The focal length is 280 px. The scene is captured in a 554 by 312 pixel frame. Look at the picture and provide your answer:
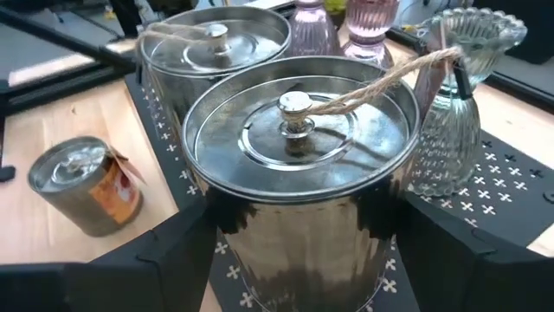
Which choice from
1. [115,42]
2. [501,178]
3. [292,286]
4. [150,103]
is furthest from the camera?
[115,42]

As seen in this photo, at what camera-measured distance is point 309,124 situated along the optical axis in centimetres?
9.1

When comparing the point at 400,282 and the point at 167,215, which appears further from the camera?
the point at 167,215

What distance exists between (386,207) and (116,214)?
1.013 feet

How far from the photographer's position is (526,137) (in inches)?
15.16

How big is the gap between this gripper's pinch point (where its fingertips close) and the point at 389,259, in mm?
79

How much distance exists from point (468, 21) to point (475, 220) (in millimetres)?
109

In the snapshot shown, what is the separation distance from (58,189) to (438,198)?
32.0 cm

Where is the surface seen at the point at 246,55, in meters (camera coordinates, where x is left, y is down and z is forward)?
(0.014, -0.051, 0.139)

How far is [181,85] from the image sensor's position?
12.8cm

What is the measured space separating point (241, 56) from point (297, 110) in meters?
0.07

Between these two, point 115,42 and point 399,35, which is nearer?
point 399,35

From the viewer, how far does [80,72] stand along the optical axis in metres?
0.56

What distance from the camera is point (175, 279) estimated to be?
67mm

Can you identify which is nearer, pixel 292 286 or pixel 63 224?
pixel 292 286

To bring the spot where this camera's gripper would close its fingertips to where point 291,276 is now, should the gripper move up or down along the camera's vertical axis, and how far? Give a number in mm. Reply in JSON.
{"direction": "down", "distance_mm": 20}

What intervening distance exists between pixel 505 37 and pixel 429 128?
2.12 inches

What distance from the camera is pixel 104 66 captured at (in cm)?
56.3

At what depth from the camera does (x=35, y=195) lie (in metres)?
0.37

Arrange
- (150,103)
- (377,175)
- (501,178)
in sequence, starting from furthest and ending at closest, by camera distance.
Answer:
(150,103) > (501,178) > (377,175)

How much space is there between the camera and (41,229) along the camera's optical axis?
1.107 ft

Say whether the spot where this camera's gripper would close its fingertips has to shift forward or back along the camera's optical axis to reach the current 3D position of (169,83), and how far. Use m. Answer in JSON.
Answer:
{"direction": "forward", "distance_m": 0.021}

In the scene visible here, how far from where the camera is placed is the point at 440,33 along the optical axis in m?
0.13

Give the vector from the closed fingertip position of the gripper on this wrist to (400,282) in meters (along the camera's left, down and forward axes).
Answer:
(-0.055, 0.047, 0.036)

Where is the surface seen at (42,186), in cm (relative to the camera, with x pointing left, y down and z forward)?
(22.3, 2.8, 26.7)

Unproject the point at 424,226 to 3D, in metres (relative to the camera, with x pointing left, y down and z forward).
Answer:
(-0.042, 0.019, 0.078)

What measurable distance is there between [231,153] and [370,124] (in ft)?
0.14
